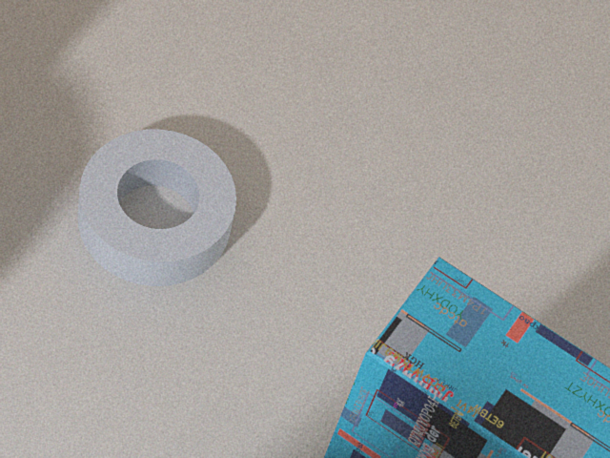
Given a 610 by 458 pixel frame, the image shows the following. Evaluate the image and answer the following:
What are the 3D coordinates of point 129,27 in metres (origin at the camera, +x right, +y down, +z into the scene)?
(-0.075, -0.086, 0.718)

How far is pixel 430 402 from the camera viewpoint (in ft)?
1.497

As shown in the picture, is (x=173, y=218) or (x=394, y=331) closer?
(x=394, y=331)

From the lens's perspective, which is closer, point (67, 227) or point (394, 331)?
point (394, 331)

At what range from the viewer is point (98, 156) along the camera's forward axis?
65.9 cm

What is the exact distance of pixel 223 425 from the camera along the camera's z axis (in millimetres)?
629

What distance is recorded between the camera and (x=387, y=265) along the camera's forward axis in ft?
2.218

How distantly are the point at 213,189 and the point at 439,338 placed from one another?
0.702 ft

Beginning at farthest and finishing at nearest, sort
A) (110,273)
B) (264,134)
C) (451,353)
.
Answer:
(264,134)
(110,273)
(451,353)

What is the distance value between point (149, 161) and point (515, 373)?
24.3 centimetres

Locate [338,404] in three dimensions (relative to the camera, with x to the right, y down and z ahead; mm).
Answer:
(13, 66, 640)

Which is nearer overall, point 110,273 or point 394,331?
point 394,331

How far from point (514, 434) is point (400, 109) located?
0.287 metres

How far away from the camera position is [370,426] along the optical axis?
0.486 meters

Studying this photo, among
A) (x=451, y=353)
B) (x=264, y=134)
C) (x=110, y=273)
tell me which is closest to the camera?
(x=451, y=353)

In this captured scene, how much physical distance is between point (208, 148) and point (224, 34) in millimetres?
75

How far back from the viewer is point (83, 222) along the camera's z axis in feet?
2.132

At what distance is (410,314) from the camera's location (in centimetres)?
46.6

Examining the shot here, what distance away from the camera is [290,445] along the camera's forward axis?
0.628 meters

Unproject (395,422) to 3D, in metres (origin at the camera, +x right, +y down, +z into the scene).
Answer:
(0.025, 0.054, 0.476)

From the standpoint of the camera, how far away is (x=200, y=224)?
2.133ft

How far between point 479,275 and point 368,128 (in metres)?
0.081

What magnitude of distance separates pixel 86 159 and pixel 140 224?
3.7cm
